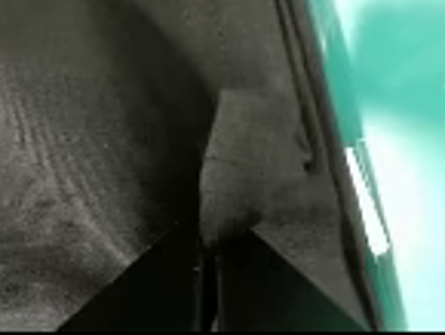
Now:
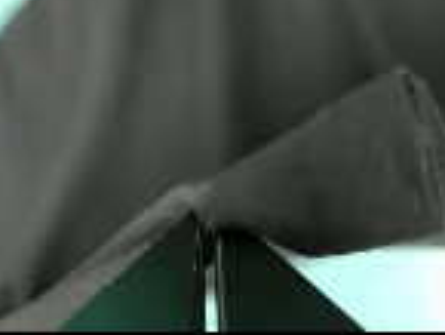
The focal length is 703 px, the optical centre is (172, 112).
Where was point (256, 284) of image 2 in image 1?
on the gripper
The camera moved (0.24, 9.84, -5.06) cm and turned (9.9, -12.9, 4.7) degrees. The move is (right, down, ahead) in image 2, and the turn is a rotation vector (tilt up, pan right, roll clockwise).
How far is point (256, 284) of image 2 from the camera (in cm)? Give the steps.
In image 1: it moves with the camera, so can't triangulate
Depth ≈ 12.1 cm
